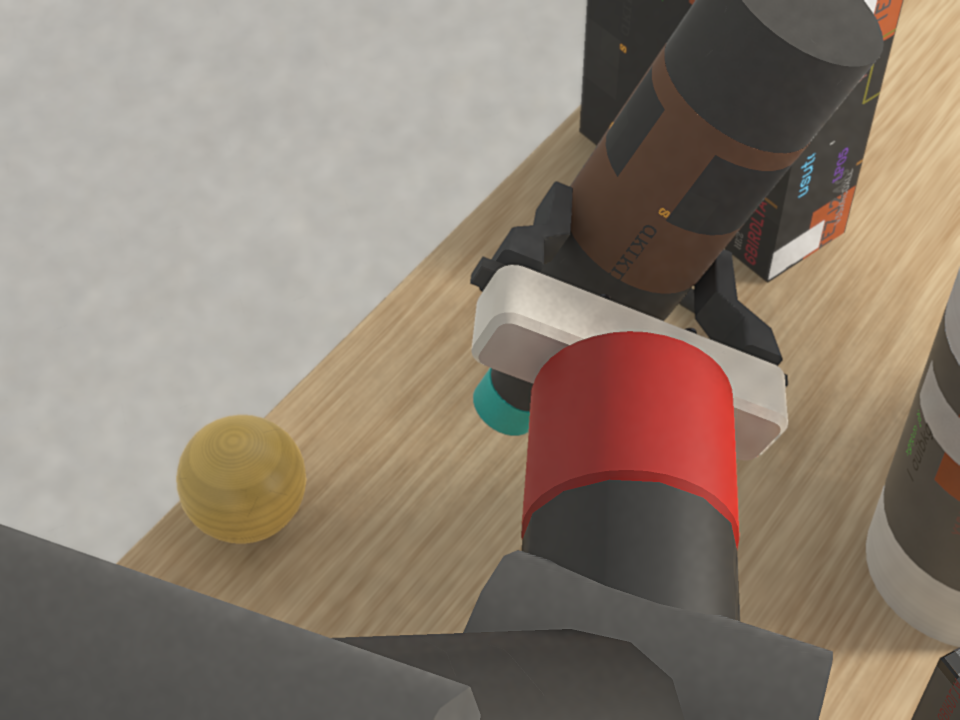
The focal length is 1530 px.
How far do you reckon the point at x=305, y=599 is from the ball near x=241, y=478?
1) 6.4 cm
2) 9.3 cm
1
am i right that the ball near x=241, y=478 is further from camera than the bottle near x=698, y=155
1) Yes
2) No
1
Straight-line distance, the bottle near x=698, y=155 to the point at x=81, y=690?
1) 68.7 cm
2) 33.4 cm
2
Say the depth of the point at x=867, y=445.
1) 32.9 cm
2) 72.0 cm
2
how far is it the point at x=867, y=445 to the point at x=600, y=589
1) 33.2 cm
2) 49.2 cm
1
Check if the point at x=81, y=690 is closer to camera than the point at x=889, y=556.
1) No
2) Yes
2
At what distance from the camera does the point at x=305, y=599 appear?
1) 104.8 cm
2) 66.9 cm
2
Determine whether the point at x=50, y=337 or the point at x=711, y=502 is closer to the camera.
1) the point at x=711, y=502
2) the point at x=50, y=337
1
